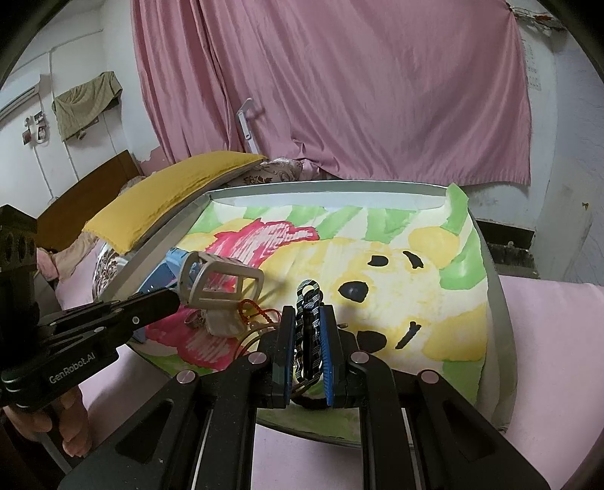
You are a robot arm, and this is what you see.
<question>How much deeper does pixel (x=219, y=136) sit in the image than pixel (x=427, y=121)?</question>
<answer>49.9 cm farther.</answer>
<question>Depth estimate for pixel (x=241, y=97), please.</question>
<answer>111.5 cm, roughly.</answer>
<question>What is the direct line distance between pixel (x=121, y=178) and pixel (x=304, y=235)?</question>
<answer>Roughly 258.9 cm in a straight line.</answer>
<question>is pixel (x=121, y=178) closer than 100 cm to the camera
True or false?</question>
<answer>False</answer>
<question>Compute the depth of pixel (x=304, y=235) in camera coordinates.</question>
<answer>Close to 24.6 cm.</answer>
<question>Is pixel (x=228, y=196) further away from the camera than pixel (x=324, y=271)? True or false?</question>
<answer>True</answer>
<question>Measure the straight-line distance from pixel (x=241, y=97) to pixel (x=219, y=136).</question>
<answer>About 32.0 cm, straight-line.</answer>
